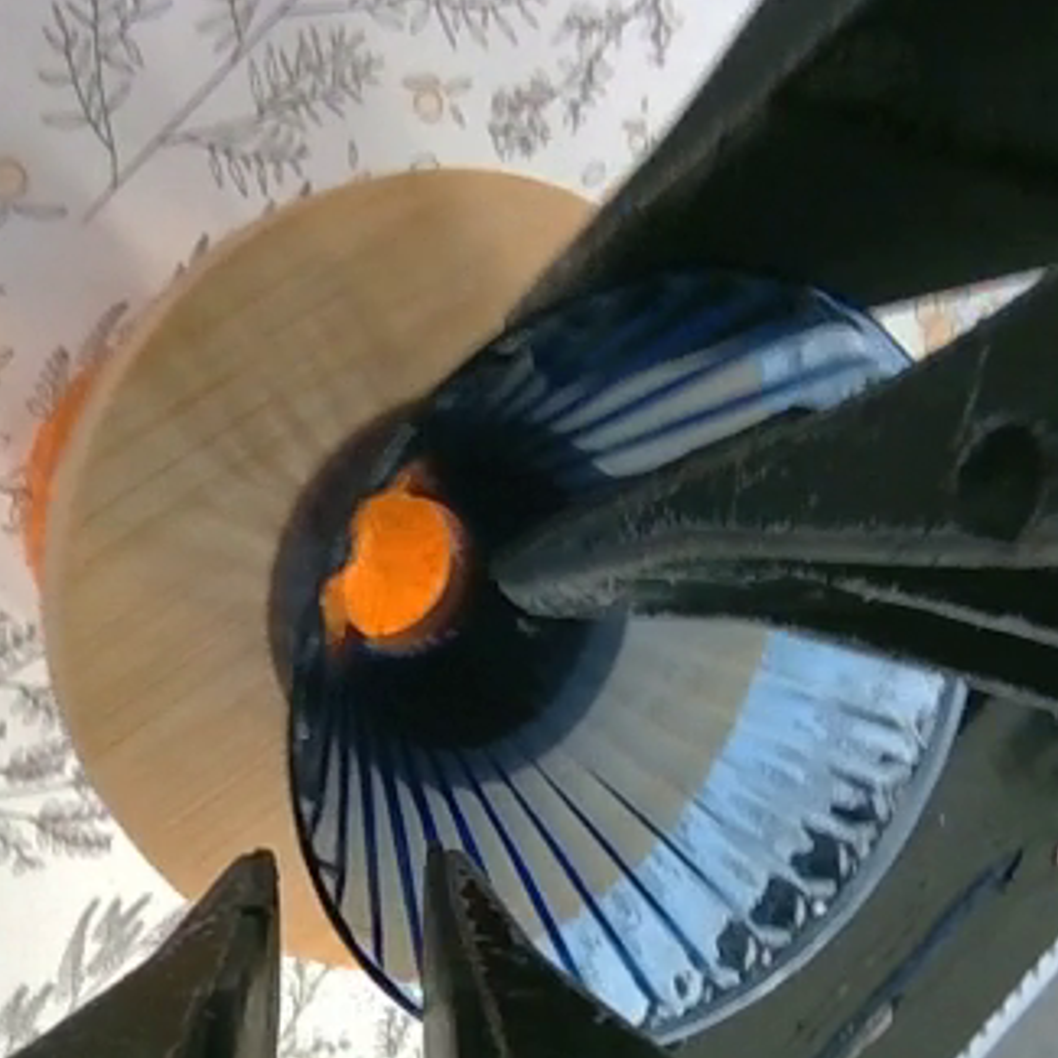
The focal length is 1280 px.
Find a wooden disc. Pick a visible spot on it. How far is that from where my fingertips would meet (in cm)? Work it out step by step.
Where the fingertips would meet: at (347, 882), depth ≈ 14.9 cm
Wooden disc: at (340, 304), depth ≈ 17.2 cm
Forward = object depth - fingertip depth = 17.2 - 14.9 = 2.3 cm
Right of the fingertips ≈ -0.1 cm
Down from the fingertips ≈ -7.5 cm
Straight-line distance = sqrt(forward^2 + right^2 + down^2) = sqrt(2.3^2 + (-0.1)^2 + (-7.5)^2) = 7.8 cm
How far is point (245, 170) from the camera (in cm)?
30.2
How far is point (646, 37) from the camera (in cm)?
33.9
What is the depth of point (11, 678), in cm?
30.6
